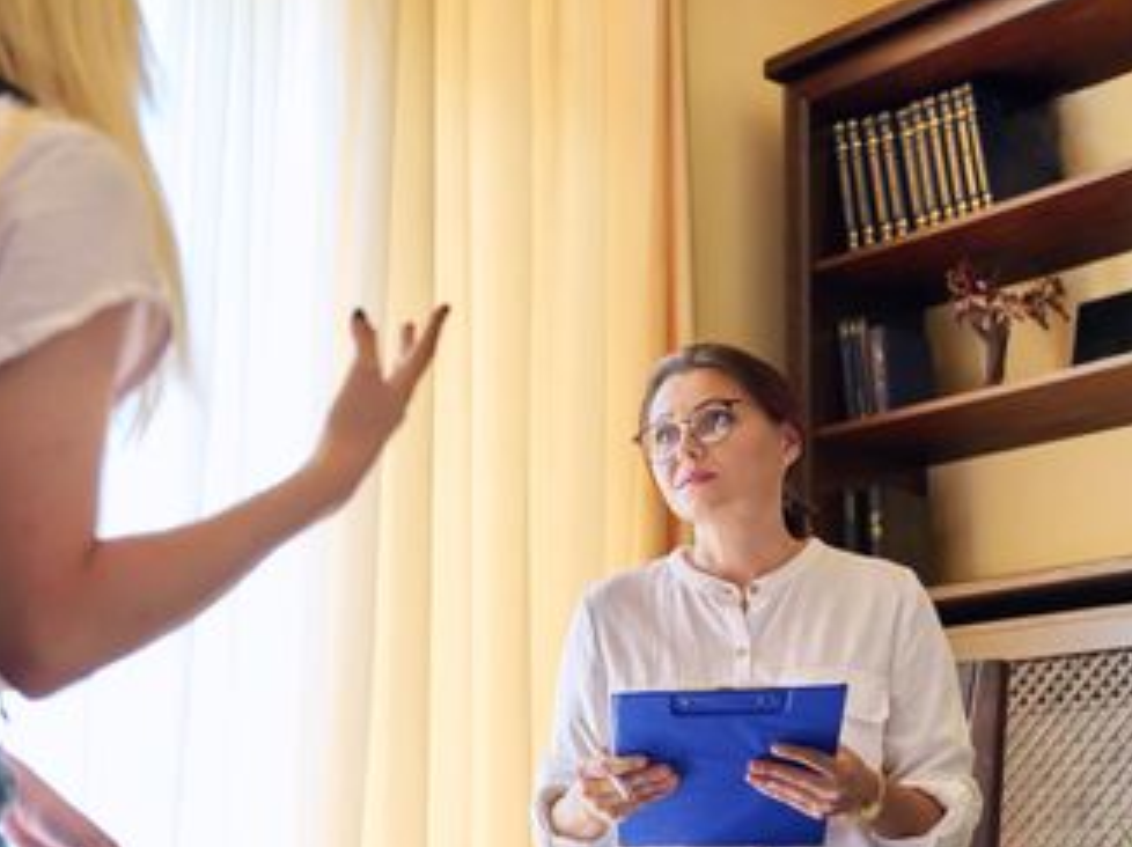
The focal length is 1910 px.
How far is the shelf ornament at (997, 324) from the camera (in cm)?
321.9
